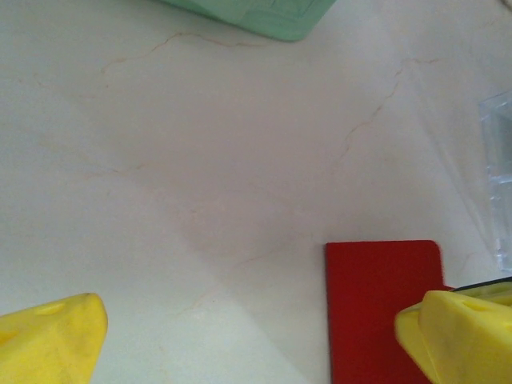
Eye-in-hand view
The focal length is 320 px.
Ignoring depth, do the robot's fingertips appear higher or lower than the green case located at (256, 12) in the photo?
lower

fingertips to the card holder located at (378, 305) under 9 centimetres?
no

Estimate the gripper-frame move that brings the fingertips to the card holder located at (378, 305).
right by 8.3 centimetres, down by 9.4 centimetres, forward by 9.4 centimetres

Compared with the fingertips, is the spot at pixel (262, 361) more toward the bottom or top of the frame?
bottom

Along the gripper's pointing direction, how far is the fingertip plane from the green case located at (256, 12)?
~18.4 centimetres

